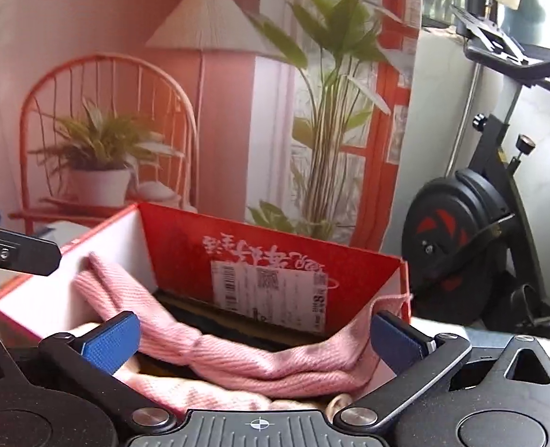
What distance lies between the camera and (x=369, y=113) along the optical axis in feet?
2.563

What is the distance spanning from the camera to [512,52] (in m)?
0.756

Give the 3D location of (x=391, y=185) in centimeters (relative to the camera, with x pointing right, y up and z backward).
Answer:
(30.1, 9.8, -87.6)

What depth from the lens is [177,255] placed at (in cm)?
40.6

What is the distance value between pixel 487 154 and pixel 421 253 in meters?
0.409

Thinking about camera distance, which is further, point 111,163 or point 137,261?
point 111,163

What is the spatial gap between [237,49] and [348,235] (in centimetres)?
53.3

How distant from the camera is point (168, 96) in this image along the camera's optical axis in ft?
2.211

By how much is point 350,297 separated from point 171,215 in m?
0.217

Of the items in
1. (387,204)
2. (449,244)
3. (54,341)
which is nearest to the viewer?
(54,341)

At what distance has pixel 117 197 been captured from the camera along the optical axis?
0.739 meters

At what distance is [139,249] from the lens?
1.313 ft

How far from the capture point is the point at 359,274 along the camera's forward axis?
350 millimetres

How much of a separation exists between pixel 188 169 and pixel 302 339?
49.9cm

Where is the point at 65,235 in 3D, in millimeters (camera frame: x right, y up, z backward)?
(-379, -21, -563)

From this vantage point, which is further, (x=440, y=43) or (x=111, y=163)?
(x=440, y=43)

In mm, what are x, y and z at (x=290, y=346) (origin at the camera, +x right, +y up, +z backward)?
(18, -135, -373)

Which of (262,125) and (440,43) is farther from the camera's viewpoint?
(440,43)

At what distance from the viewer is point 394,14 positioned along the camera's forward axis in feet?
2.247

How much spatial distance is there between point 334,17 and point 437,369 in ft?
2.529

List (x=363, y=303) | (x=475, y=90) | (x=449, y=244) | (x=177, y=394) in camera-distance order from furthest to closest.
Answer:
(x=475, y=90) → (x=449, y=244) → (x=363, y=303) → (x=177, y=394)

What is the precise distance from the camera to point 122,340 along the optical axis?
10.6 cm
